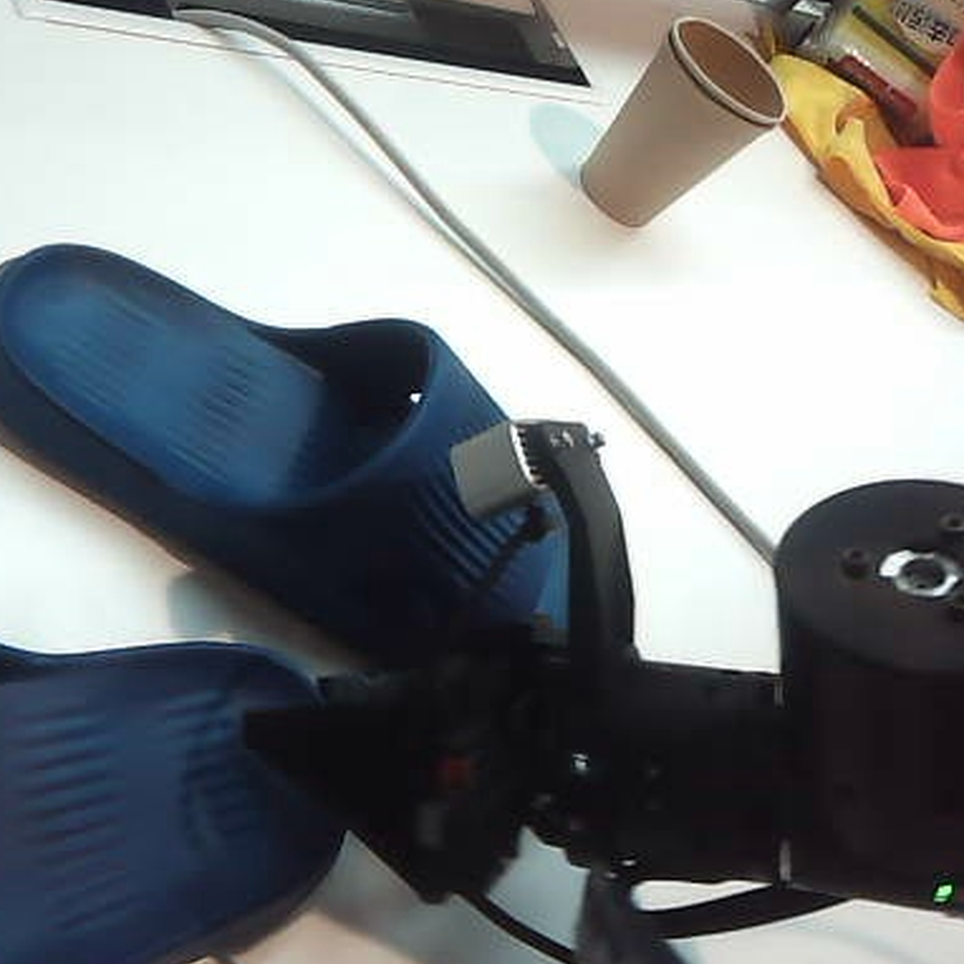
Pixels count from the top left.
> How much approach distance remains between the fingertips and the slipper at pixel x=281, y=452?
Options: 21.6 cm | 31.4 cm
31.4 cm
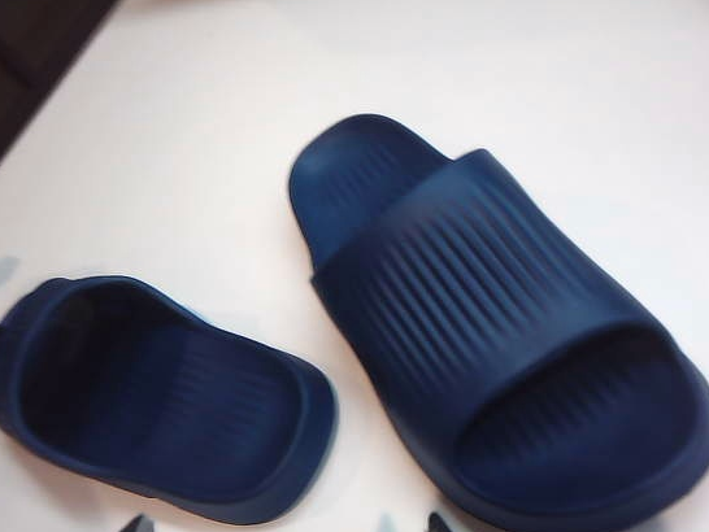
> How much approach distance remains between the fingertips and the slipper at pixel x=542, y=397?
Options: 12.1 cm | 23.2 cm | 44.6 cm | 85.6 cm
12.1 cm
